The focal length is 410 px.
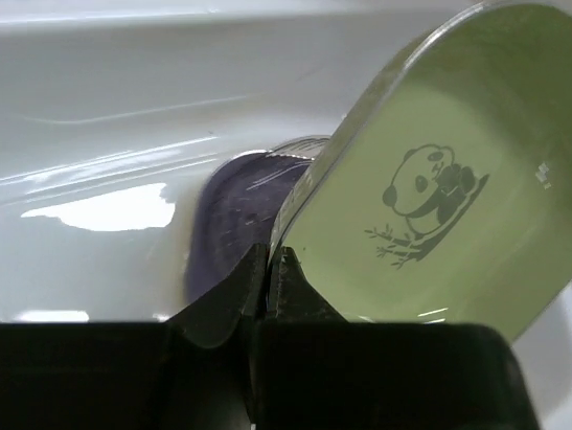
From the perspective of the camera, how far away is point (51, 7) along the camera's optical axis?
17.5 cm

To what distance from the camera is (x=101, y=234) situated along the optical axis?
30.3 cm

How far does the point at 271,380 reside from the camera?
3.3 cm

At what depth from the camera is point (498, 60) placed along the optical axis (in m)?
0.14

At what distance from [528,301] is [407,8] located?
0.620ft

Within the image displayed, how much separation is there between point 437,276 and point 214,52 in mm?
174

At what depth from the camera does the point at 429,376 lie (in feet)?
0.10

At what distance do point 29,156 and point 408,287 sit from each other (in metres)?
0.26

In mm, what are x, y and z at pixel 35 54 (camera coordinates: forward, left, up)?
(187, 116, 74)

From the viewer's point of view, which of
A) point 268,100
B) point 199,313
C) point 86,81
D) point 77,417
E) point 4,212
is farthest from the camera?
point 268,100

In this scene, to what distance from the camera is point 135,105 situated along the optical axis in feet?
0.90

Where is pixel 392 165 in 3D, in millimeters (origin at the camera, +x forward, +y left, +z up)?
(159, -41, 19)

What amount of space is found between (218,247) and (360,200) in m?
0.14

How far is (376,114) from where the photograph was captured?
0.481 ft

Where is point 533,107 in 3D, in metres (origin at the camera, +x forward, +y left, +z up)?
(0.157, -0.096, 0.042)

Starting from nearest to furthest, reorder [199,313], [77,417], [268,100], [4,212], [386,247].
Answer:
[77,417] → [199,313] → [386,247] → [4,212] → [268,100]

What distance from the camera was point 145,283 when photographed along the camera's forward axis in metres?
0.31

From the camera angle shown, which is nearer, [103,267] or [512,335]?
[512,335]

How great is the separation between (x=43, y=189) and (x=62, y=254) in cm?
4.8

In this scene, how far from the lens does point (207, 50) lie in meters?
0.23

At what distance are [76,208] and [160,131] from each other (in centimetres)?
8.4

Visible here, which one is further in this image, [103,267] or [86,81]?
[103,267]

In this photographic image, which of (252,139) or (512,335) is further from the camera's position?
(252,139)
